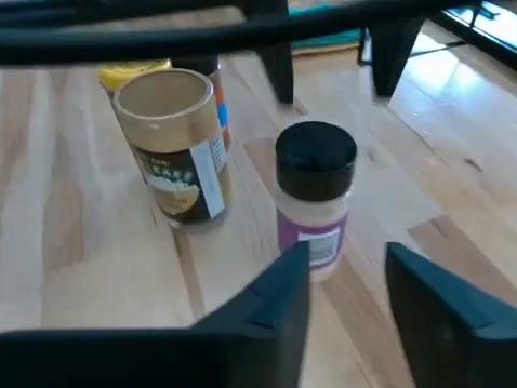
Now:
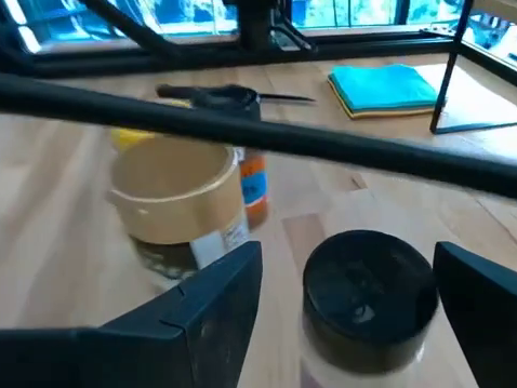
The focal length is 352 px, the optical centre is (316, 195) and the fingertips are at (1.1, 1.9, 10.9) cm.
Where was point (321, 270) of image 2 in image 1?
[288, 143]
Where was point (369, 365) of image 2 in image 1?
[319, 194]
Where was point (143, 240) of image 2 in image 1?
[153, 151]
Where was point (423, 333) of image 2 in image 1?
[351, 167]
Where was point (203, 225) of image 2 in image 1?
[195, 137]
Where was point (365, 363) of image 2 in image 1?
[317, 193]
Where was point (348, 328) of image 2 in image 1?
[307, 170]
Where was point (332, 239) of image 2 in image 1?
[291, 126]
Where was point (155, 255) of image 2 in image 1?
[162, 162]
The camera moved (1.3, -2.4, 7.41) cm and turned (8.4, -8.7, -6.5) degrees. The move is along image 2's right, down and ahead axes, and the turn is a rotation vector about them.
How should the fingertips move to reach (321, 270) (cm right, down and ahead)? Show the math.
Match in image 1: (288, 143)
Lens distortion: small
Corrected for the turn = (288, 143) rotated by (-8.4, 8.7, 6.5) degrees = (345, 195)
Disparity in y = 195 - 270 = -75 px
Pixels from centre = 195 - 195 = 0 px
Depth = (focal length * move down - pixels from centre * move ahead) / disparity = (352 * (-2.4) - 0 * 7.41) / (-75) = (-844.8 - 0) / (-75) = -844.8 / (-75) = 11.3 cm
Right of the camera = (x - centre x) * depth / focal length = (321 - 316) * 11.3 / 352 = 0.2 cm
Down from the camera = (y - centre y) * depth / focal length = (270 - 195) * 11.3 / 352 = 2.4 cm
From the fingertips = (right, down, depth) - fingertips = (0.2, 2.4, 11.3) - (1.1, 1.9, 10.9) = (-0.9, 0.5, 0.4) cm
Between the fingers? yes
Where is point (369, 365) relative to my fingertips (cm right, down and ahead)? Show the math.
Match in image 1: (319, 194)
Lens distortion: small
Corrected for the turn = (319, 194) rotated by (-8.4, 8.7, 6.5) degrees = (370, 250)
Disparity in y = 250 - 365 = -115 px
Pixels from centre = 250 - 195 = 55 px
Depth = (focal length * move down - pixels from centre * move ahead) / disparity = (352 * (-2.4) - 55 * 7.41) / (-115) = (-844.8 - 407.55) / (-115) = -1252.35 / (-115) = 10.9 cm
Right of the camera = (x - centre x) * depth / focal length = (369 - 316) * 10.9 / 352 = 1.6 cm
Down from the camera = (y - centre y) * depth / focal length = (365 - 195) * 10.9 / 352 = 5.3 cm
From the fingertips = (right, down, depth) - fingertips = (1.6, 5.3, 10.9) - (1.1, 1.9, 10.9) = (0.5, 3.4, 0.0) cm
Between the fingers? no
